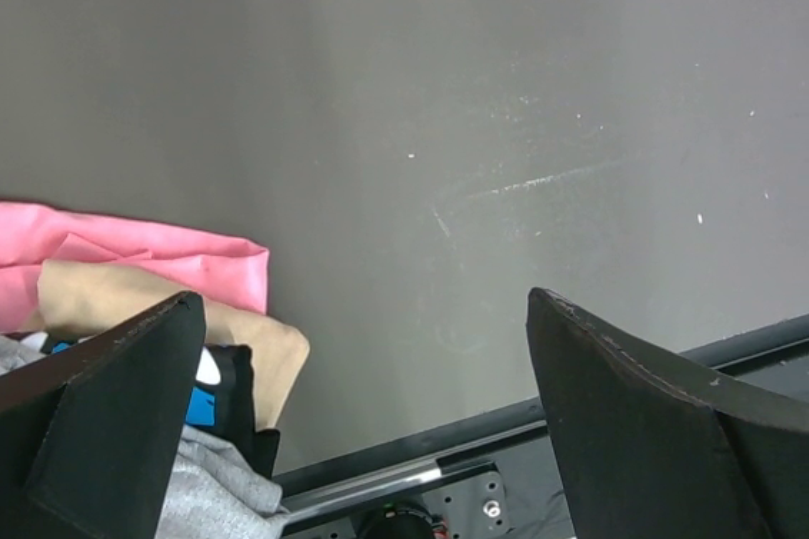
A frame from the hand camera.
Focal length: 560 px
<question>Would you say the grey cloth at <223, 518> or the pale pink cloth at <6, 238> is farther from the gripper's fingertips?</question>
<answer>pale pink cloth</answer>
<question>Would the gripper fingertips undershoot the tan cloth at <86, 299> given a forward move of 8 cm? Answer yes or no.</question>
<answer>Yes.</answer>
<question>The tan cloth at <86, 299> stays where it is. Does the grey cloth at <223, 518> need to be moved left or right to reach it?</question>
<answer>left</answer>
